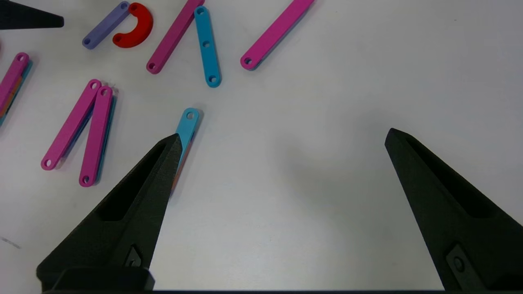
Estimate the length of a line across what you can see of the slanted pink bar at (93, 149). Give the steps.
True span ~ 12.9 cm
Edge pixels: (86, 186), (107, 86)
Span in the image = sqrt((107 - 86)**2 + (186 - 86)**2) = 102 px
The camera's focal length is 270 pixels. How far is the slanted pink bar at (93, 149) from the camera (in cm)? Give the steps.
Depth = focal length * true span / span in the image = 270 * 12.9 / 102 = 34.1 cm
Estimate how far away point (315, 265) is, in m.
0.27
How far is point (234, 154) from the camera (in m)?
0.31
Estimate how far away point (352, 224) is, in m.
0.27
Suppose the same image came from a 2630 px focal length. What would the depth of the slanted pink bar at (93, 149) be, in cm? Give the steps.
Depth = focal length * true span / span in the image = 2630 * 12.9 / 102 = 332.6 cm
